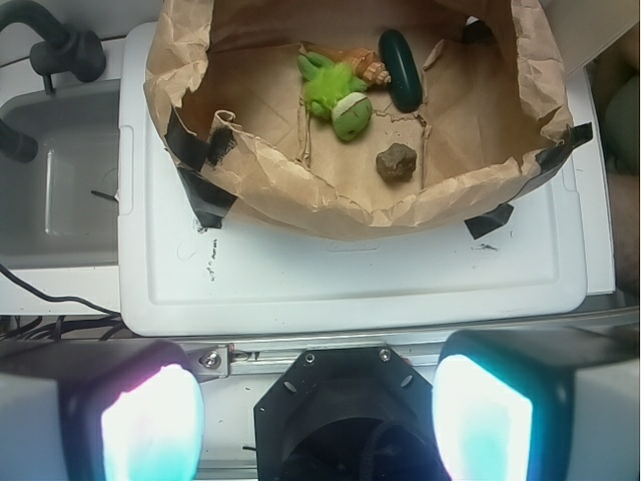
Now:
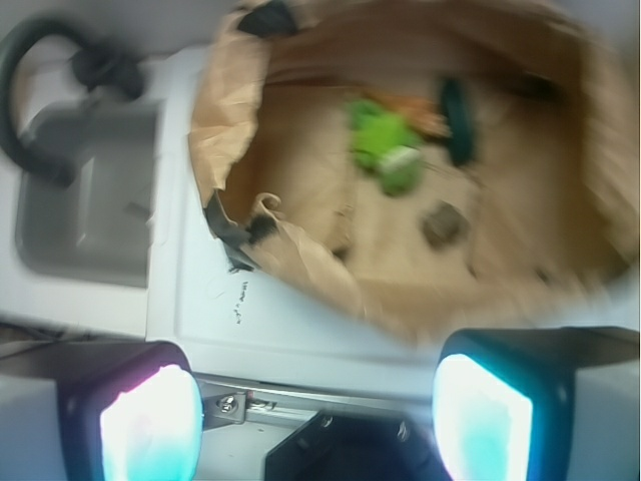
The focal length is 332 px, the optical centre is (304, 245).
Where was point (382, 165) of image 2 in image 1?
[332, 111]
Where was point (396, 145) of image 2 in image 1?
[344, 92]
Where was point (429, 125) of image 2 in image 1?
[372, 72]
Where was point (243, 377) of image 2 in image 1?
[224, 333]
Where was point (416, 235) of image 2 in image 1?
[372, 176]
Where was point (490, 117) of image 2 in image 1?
[426, 63]
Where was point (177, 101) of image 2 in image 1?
[134, 76]
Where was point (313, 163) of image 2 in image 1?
[270, 119]
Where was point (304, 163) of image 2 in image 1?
[262, 120]
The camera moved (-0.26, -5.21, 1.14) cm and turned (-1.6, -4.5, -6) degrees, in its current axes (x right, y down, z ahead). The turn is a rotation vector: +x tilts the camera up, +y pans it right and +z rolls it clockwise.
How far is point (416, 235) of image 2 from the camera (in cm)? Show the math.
In image 1: (372, 176)
Lens distortion: small
With the camera's turn undone = (372, 176) rotated by (1.6, 4.5, 6) degrees = (408, 174)
Disparity in y = 174 - 235 = -61 px
Pixels from centre = 174 - 245 = -71 px
Depth = (focal length * move down - pixels from centre * move ahead) / disparity = (332 * (-5.21) - (-71) * 1.14) / (-61) = (-1729.72 - (-80.94)) / (-61) = -1648.78 / (-61) = 27.0 cm
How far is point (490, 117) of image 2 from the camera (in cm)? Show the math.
In image 1: (426, 63)
Lens distortion: too large to triangulate
Estimated depth: about 25.4 cm
